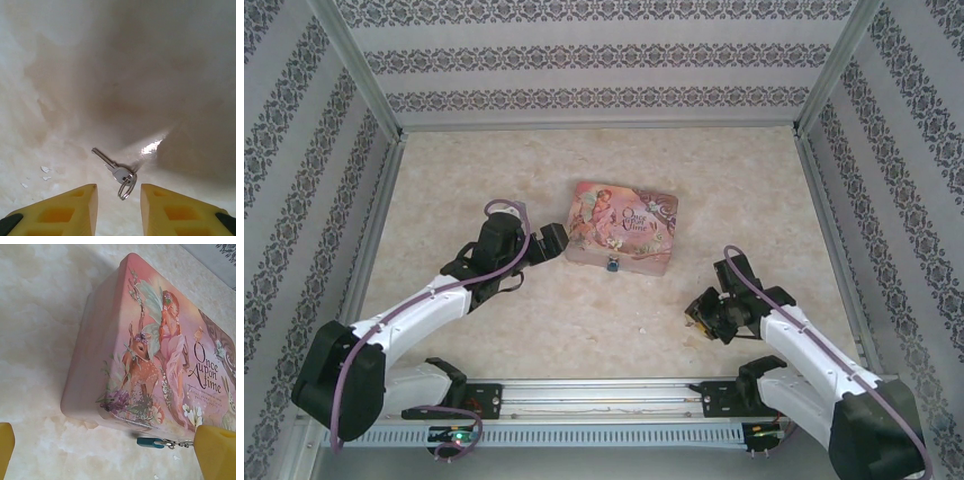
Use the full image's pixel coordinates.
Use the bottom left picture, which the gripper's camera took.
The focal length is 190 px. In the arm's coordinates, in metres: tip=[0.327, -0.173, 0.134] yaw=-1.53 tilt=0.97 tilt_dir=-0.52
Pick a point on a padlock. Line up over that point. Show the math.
Padlock: pixel (150, 442)
Going straight down, the gripper lands at: (26, 430)
Offset right in the image ≈ 0.137 m
Offset up in the image ≈ -0.013 m
Image right, in the arm's axes = (cos(yaw), sin(yaw)) = (cos(-1.53), sin(-1.53)) = (0.041, -0.999)
Image up, in the arm's axes = (-sin(yaw), cos(yaw)) = (0.999, 0.041)
Move = offset right × image right + offset up × image up = 0.137 × (0.041, -0.999) + (-0.013) × (0.999, 0.041) = (-0.007, -0.137) m
Goal = tip + move = (0.327, -0.173) + (-0.007, -0.137) = (0.320, -0.310) m
Length of the move = √((-0.007)² + (-0.137)²) = 0.137 m
Already lined up (within 0.02 m)? 0.137 ≥ 0.02, so no
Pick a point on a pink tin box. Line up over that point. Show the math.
Pink tin box: pixel (110, 342)
Going straight down, the gripper lands at: (26, 430)
Offset right in the image ≈ 0.036 m
Offset up in the image ≈ 0.073 m
Image right, in the arm's axes = (cos(yaw), sin(yaw)) = (cos(-1.53), sin(-1.53)) = (0.041, -0.999)
Image up, in the arm's axes = (-sin(yaw), cos(yaw)) = (0.999, 0.041)
Move = offset right × image right + offset up × image up = 0.036 × (0.041, -0.999) + 0.073 × (0.999, 0.041) = (0.074, -0.033) m
Goal = tip + move = (0.327, -0.173) + (0.074, -0.033) = (0.401, -0.206) m
Length of the move = √(0.074² + (-0.033)²) = 0.081 m
Already lined up (within 0.02 m)? 0.081 ≥ 0.02, so no
